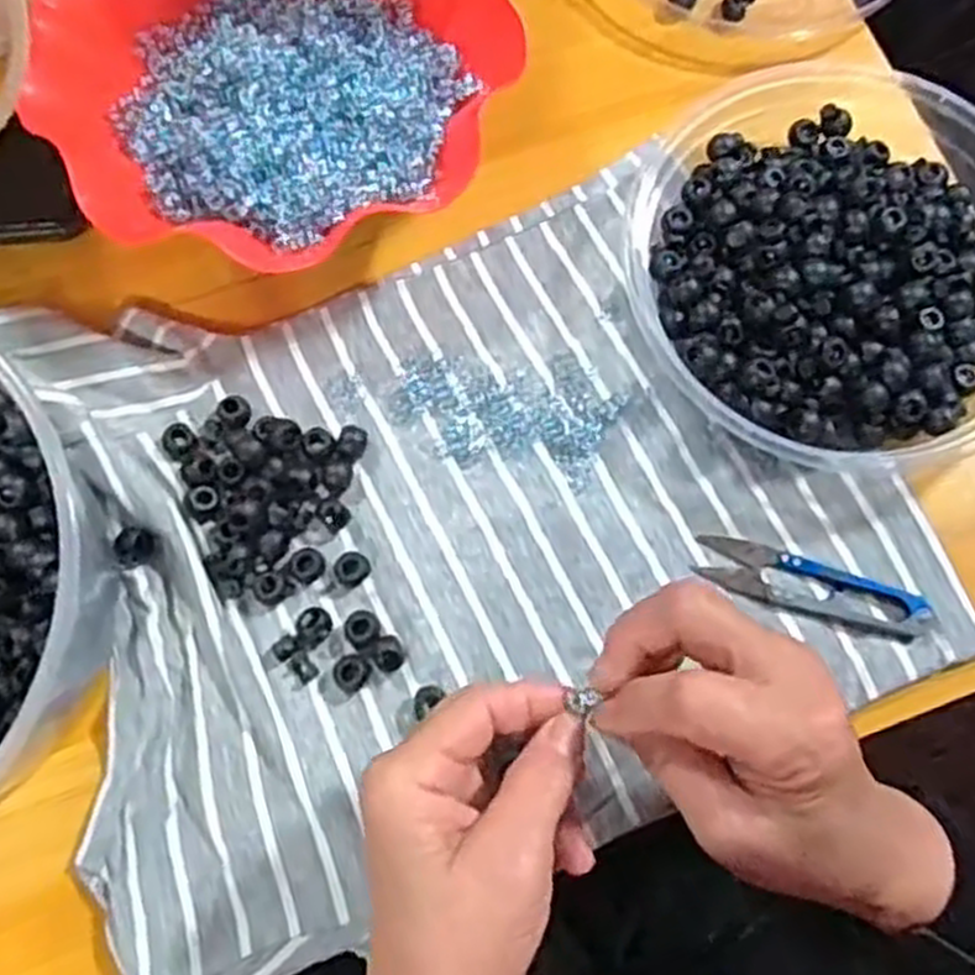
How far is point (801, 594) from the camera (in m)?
0.424
